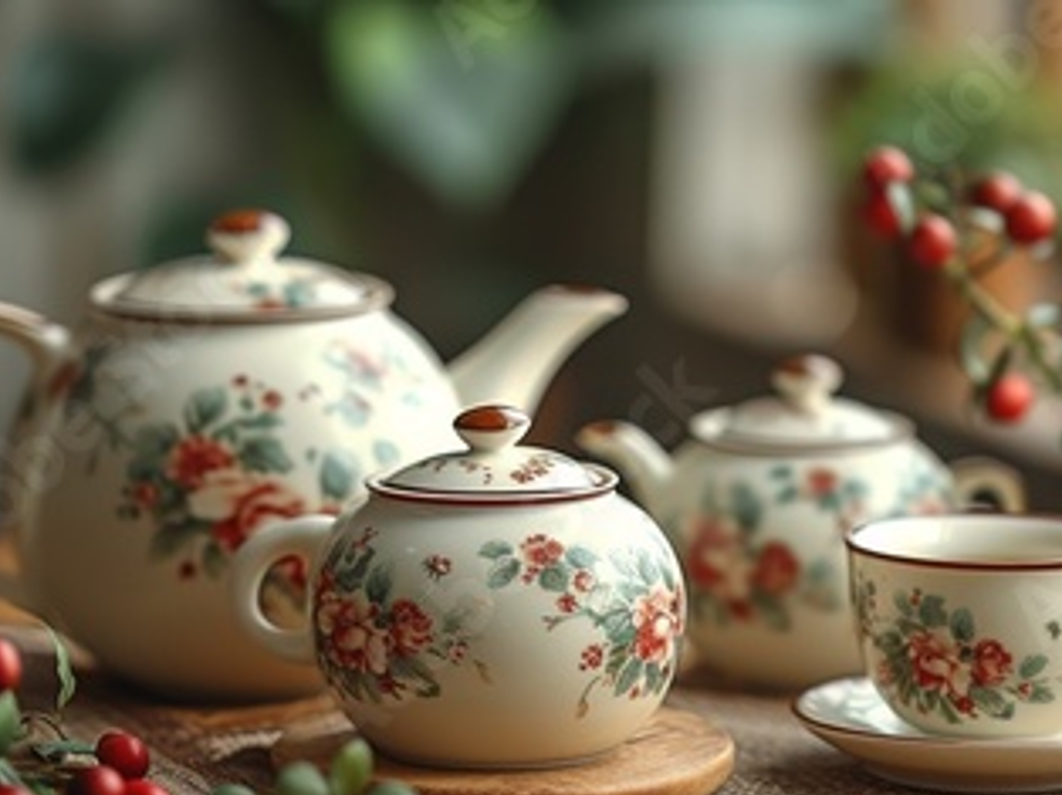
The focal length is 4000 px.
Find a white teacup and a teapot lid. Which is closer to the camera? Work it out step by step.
White teacup: at (1009, 620), depth ~ 119.7 cm
Teapot lid: at (241, 279), depth ~ 133.6 cm
Comparison: 119.7 < 133.6
Closer: white teacup
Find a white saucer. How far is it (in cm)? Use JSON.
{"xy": [992, 759], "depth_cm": 120.3}
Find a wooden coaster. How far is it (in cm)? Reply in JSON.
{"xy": [542, 793], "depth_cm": 117.7}
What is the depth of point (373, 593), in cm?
118.3
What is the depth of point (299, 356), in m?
1.312
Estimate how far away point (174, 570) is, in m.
1.299
